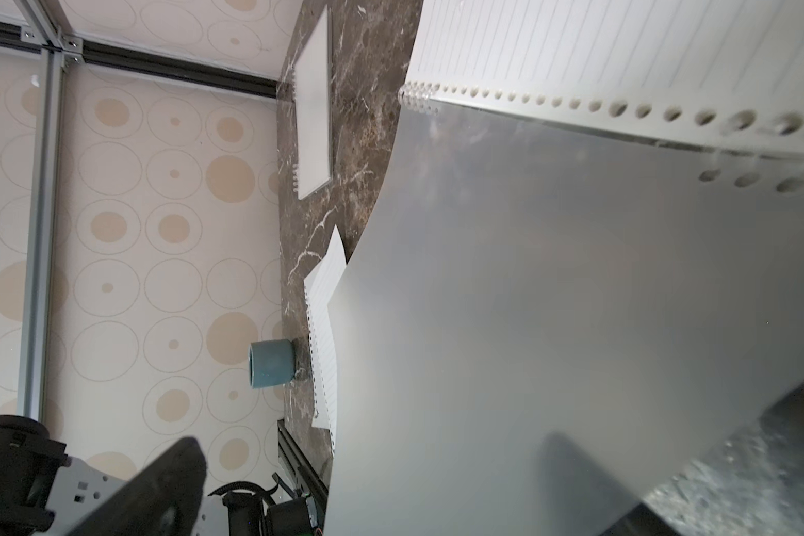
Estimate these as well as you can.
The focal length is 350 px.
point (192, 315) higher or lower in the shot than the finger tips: higher
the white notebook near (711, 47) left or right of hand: right
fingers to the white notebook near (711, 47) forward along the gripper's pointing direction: 0.06 metres
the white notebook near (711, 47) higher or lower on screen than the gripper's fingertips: higher
